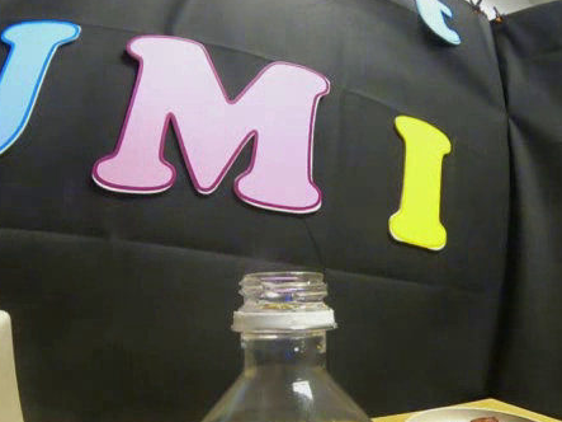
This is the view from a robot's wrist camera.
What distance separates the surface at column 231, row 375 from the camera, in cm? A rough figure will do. about 52 cm
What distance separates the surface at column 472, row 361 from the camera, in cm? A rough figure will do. about 81 cm
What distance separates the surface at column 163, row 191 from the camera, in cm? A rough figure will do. about 53 cm
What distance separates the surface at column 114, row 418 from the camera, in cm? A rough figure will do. about 43 cm
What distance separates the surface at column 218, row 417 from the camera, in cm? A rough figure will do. about 11 cm
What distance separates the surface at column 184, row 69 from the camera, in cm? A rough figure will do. about 58 cm
